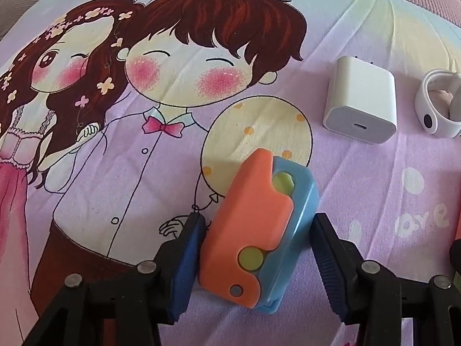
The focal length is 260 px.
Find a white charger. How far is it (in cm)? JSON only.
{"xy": [361, 107], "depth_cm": 12.8}
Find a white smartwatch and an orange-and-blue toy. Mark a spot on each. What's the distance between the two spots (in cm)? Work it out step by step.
White smartwatch: at (439, 79), depth: about 15.6 cm
Orange-and-blue toy: at (257, 235), depth: about 10.3 cm
Difference in the image plane: about 17.1 cm
Depth difference = 15.6 - 10.3 = 5.3 cm
Total distance = sqrt(difference in the image plane^2 + depth difference^2) = sqrt(17.1^2 + 5.3^2) = 17.9 cm
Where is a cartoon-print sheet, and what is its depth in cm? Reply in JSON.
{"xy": [117, 111], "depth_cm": 14.6}
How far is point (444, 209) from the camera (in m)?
0.131
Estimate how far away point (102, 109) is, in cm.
14.6
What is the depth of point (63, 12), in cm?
18.9
